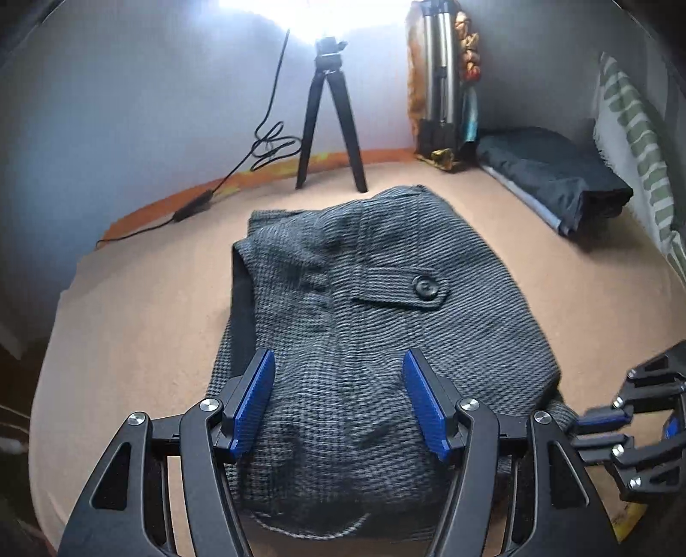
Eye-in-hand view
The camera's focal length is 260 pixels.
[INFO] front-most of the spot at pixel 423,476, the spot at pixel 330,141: The spot at pixel 423,476.
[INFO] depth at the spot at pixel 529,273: 19.2 centimetres.
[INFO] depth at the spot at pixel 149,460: 4.5 centimetres.
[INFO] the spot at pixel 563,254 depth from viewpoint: 20.6 centimetres.
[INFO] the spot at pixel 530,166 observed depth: 24.7 centimetres.
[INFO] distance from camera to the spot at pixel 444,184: 30.5 centimetres.
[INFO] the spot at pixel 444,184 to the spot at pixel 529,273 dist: 16.9 centimetres.
